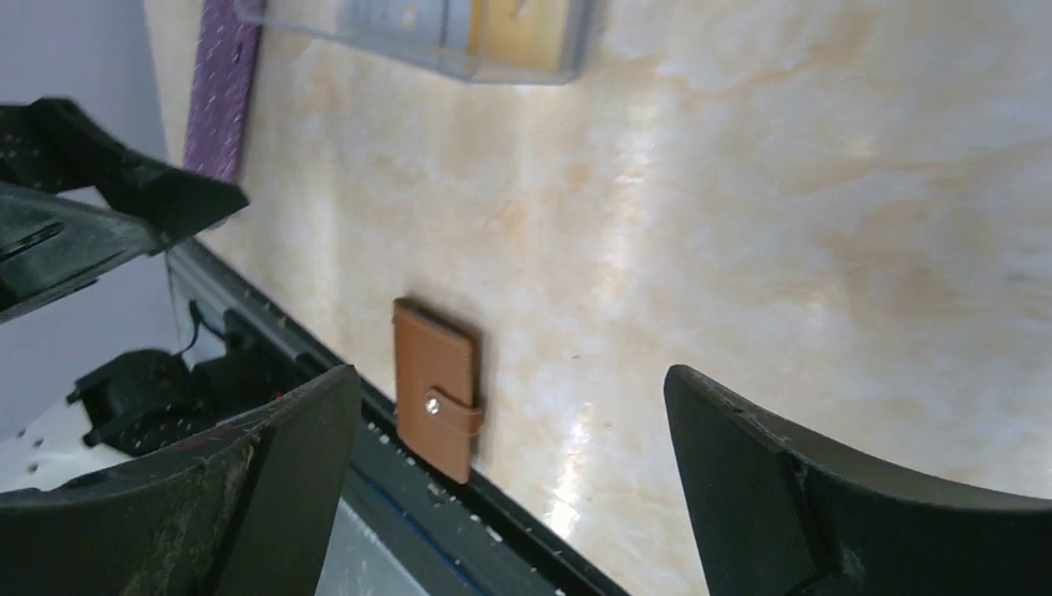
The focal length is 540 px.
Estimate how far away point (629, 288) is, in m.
0.24
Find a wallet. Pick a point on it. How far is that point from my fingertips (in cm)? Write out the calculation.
Where the fingertips would meet: pixel (512, 375), depth: about 14.9 cm
Wallet: pixel (436, 348), depth: about 33.0 cm
Forward = object depth - fingertip depth = 33.0 - 14.9 = 18.1 cm
Right of the fingertips: about -5.2 cm
Down from the fingertips: about 0.8 cm
Straight-line distance = sqrt(forward^2 + right^2 + down^2) = sqrt(18.1^2 + (-5.2)^2 + 0.8^2) = 18.8 cm
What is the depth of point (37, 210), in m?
0.22
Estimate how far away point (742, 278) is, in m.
0.21
